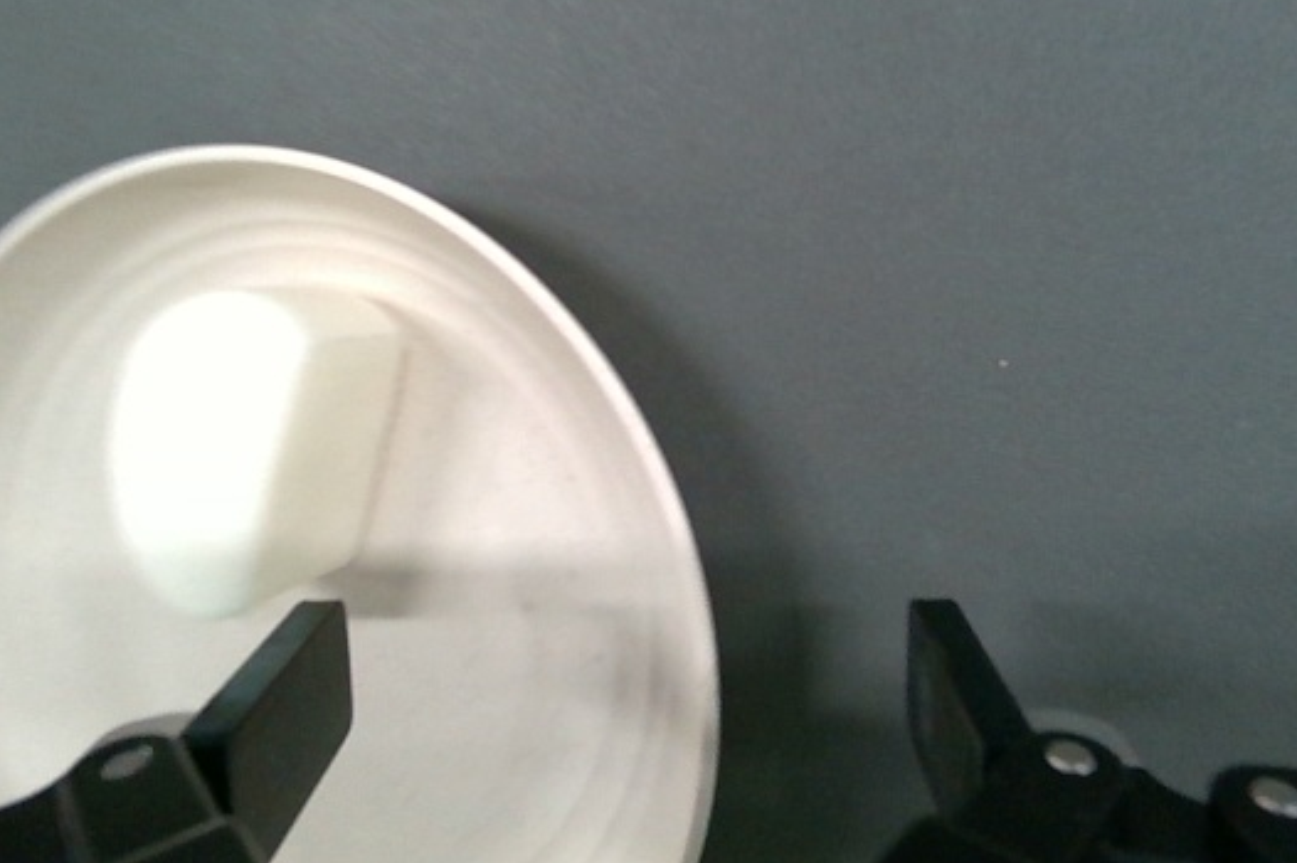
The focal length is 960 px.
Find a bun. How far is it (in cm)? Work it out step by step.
Pixel: (247, 447)
Edges: (244, 609), (262, 292)
Size in the image = sqrt((262 - 244)**2 + (609 - 292)**2) = 318 px
Real size ~ 5.8 cm
Depth = focal length * real size / size in the image = 960 * 5.8 / 318 = 17.5 cm
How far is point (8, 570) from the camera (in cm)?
21.3
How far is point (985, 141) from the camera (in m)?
0.17
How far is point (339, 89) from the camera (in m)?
0.21
